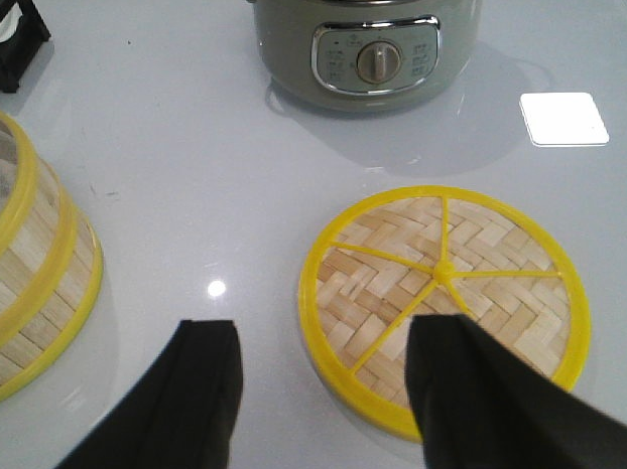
Query: Looking at this photo, what's the depth of the surface at [563, 453] (mm)? A rough figure will do. Leave out the unit.
Result: 66
Query: depth from camera for the surface at [395, 101]
Use mm. A rough figure will do. Leave out the unit.
Result: 506
Query: What distance separates the surface at [433, 19] from the camera (mm)? A rough figure will do. Leave out the unit.
Result: 447
